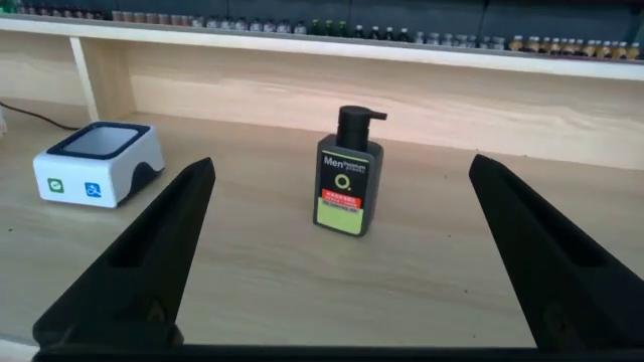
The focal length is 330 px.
**How far away from the viewer does the spot at column 438, row 25 sit?**
About 177.6 centimeters.

**Estimate the distance that separates the spot at column 407, row 145 and the spot at column 266, row 70.**
About 29.7 centimeters.

**What's the camera's distance to the spot at column 333, row 195?**
About 36.6 centimeters.

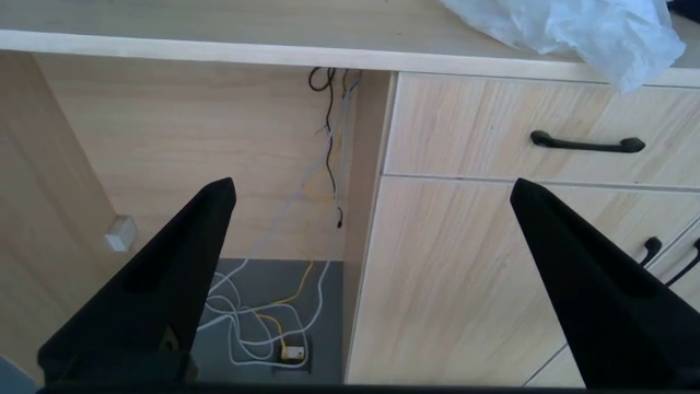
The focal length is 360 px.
**How far away from the viewer does the spot at column 462, row 50 sit?**
About 36.8 centimeters.

**Estimate the distance that separates the spot at column 144, row 72 and the spot at column 413, row 323.**
About 83.1 centimeters.

**What's the camera's distance to the spot at column 349, row 157?**
About 100.5 centimeters.

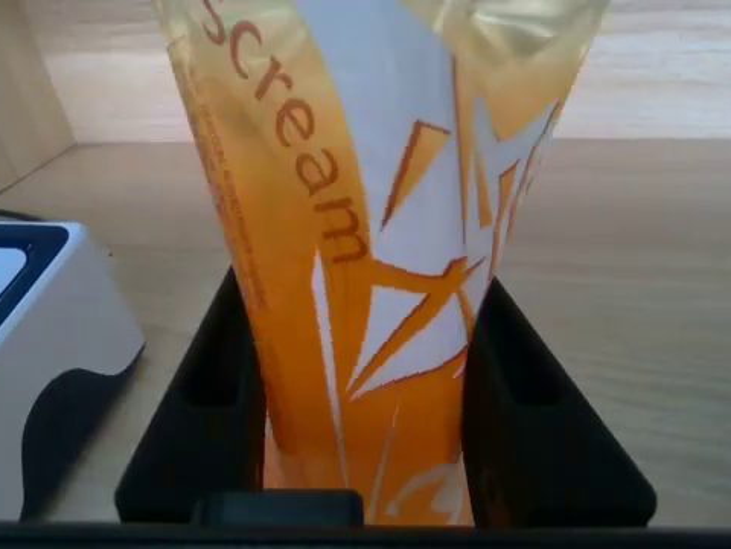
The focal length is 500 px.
**How far away from the viewer does the spot at column 75, row 95 sit?**
About 42.6 centimeters.

**Estimate the distance that separates the spot at column 64, row 308 and the spot at column 728, row 41.**
About 40.5 centimeters.

**What's the camera's distance to the spot at column 670, row 185?**
About 31.7 centimeters.

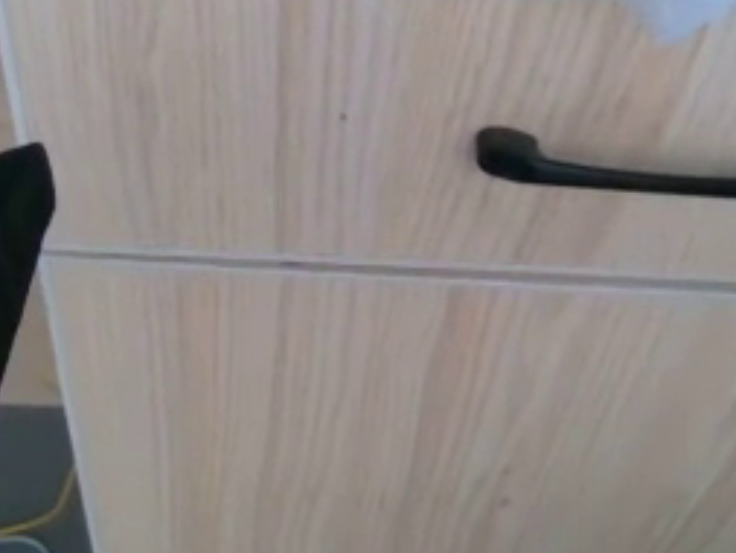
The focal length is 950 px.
**How far away from the viewer does the spot at column 24, row 7 sit?**
About 30.7 centimeters.

**Estimate the distance that separates the spot at column 312, row 269 and the spot at column 359, row 280.**
About 2.1 centimeters.

**What's the camera's distance to the spot at column 464, row 542?**
About 56.2 centimeters.

